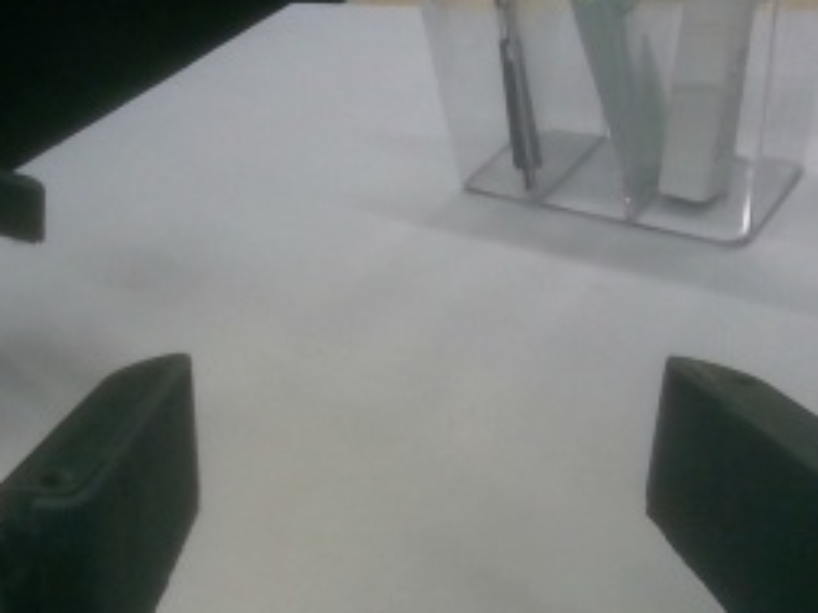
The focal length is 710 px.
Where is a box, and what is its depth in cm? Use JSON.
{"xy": [631, 66], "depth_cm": 23.1}
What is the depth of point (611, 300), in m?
0.25
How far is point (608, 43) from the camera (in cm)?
23.1
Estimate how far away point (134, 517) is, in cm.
7.3
